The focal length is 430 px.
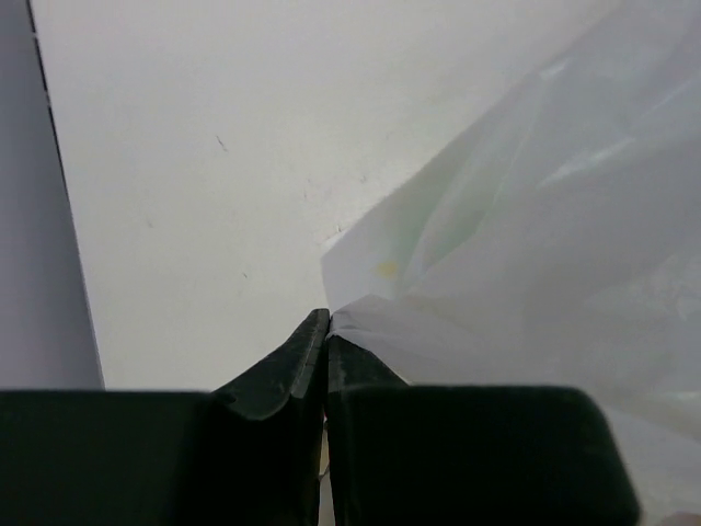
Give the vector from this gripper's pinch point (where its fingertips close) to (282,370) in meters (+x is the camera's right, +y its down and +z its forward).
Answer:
(-0.008, 0.005, -0.059)

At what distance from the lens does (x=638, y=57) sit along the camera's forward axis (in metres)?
0.261

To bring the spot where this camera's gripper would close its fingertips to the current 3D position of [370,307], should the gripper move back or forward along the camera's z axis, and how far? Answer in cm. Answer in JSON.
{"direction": "forward", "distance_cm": 18.5}

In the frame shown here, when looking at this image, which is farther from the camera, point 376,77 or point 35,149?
point 35,149

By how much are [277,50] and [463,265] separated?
0.224 meters

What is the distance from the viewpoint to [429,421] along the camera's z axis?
0.108ft

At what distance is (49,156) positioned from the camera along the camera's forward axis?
44.1cm

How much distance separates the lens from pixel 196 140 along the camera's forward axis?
1.229ft

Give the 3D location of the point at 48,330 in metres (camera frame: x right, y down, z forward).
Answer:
(-0.318, 0.065, 0.453)

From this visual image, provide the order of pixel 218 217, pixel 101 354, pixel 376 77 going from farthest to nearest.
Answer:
pixel 101 354
pixel 218 217
pixel 376 77

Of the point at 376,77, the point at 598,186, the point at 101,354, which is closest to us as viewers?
the point at 598,186

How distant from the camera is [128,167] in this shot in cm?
40.3

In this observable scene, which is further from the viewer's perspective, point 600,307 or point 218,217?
point 218,217

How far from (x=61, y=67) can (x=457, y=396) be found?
20.65 inches

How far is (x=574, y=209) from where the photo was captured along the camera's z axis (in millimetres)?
278

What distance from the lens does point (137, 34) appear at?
384 millimetres

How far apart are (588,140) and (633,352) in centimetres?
14.1

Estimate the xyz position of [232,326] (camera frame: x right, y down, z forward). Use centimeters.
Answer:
(-10.0, 5.0, 38.1)

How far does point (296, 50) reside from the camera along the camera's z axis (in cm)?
33.6

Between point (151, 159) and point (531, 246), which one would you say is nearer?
point (531, 246)

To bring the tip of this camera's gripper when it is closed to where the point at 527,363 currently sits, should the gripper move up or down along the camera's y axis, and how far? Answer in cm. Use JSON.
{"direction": "down", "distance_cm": 5.0}

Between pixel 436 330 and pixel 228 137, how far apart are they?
0.234 metres

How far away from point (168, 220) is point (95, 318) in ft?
0.460

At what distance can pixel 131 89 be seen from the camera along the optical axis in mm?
393

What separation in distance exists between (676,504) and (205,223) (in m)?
0.395

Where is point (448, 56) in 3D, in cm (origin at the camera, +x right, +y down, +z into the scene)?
(7.2, -15.0, 29.8)

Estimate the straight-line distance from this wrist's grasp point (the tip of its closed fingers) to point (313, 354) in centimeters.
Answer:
4.9
